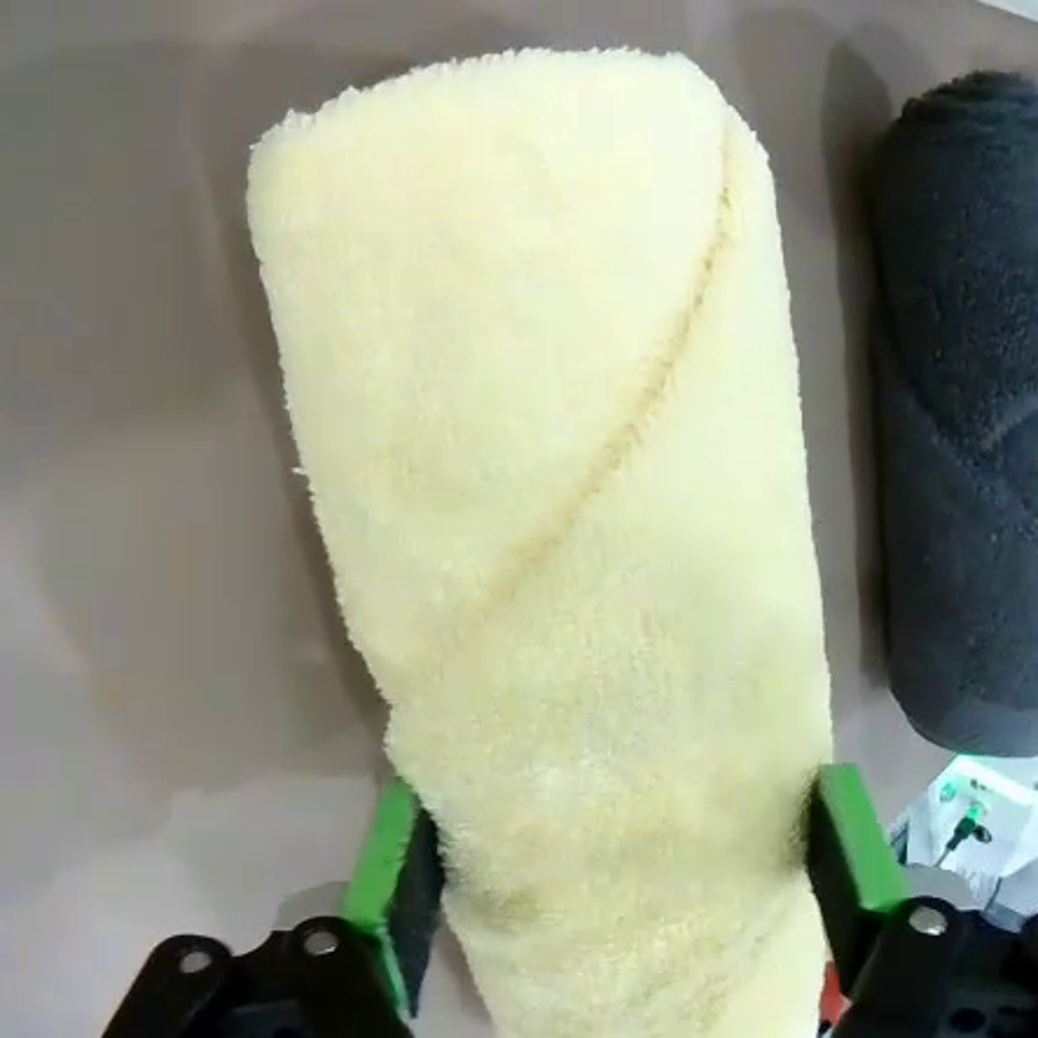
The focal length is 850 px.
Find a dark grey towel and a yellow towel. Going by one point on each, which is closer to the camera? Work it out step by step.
Dark grey towel: pixel (1013, 263), depth ≈ 18.7 cm
Yellow towel: pixel (517, 251), depth ≈ 9.7 cm
Compare the depths: 9.7 < 18.7
Answer: yellow towel
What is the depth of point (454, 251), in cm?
9.7
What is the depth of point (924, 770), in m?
0.329
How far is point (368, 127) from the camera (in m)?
0.093
